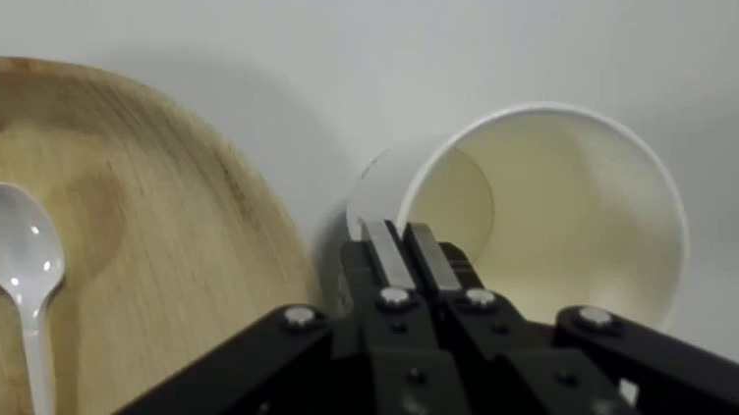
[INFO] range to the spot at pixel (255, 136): 30.7 cm
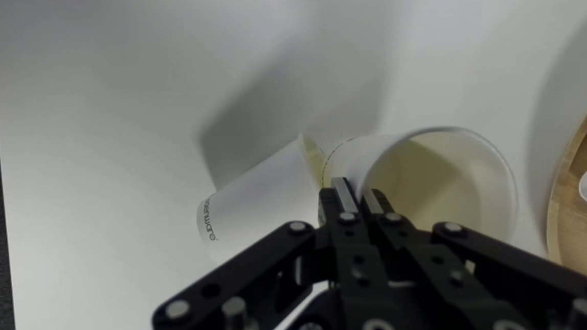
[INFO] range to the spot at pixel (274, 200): 19.7 cm
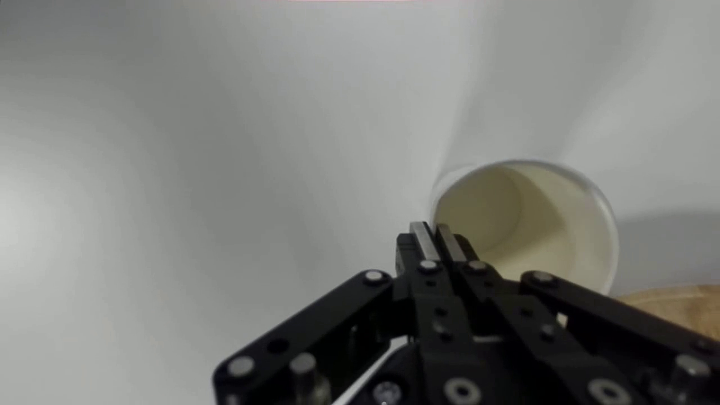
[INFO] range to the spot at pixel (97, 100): 28.8 cm
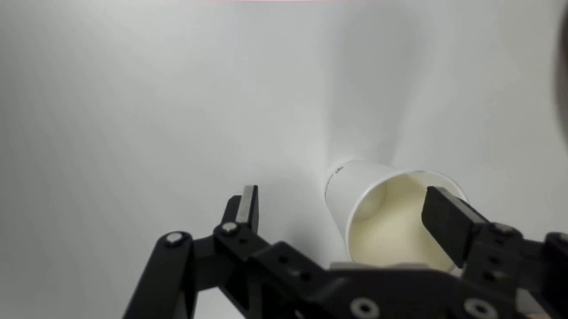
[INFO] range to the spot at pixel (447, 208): 14.6 cm
